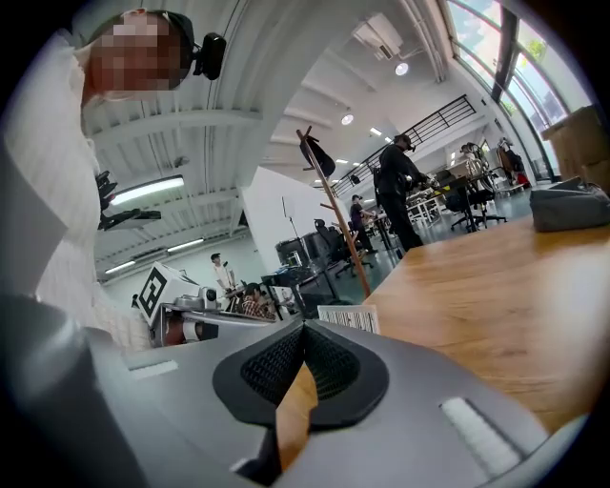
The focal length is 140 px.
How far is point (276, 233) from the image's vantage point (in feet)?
10.30

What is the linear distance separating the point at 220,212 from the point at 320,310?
4482mm

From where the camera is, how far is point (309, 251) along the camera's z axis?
3.51 m

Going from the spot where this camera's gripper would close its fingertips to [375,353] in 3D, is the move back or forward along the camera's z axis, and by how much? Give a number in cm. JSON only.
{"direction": "back", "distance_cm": 4.9}

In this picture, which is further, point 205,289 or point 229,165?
point 229,165

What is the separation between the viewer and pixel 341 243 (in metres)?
2.70

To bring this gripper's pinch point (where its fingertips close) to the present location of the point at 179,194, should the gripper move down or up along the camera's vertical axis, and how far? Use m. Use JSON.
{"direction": "up", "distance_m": 1.125}

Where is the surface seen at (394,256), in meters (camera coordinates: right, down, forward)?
(1.633, 0.180, 2.394)

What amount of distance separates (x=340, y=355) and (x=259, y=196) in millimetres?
3377

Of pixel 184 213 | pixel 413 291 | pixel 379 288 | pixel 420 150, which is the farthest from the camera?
pixel 420 150

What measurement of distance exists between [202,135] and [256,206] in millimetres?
1696

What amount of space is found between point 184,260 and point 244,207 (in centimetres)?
309.5

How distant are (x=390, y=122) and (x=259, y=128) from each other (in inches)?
208.97

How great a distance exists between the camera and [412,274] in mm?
462

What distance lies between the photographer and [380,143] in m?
4.80

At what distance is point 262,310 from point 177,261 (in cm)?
421.1

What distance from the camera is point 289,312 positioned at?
2.46 m

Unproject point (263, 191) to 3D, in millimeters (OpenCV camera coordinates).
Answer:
(-959, -1303, 3168)

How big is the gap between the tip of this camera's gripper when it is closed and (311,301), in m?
1.76

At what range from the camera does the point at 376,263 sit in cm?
248.1

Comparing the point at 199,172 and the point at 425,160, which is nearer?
the point at 199,172

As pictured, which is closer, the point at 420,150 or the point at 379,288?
the point at 379,288

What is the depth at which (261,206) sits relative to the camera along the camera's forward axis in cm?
303.5

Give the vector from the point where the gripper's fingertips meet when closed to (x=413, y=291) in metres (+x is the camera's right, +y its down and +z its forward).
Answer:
(0.328, 0.078, 0.253)

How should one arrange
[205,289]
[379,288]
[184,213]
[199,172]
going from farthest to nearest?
[184,213]
[199,172]
[379,288]
[205,289]

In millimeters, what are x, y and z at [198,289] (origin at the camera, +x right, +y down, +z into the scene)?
(-157, 62, 181)

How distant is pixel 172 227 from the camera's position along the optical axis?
3182 mm
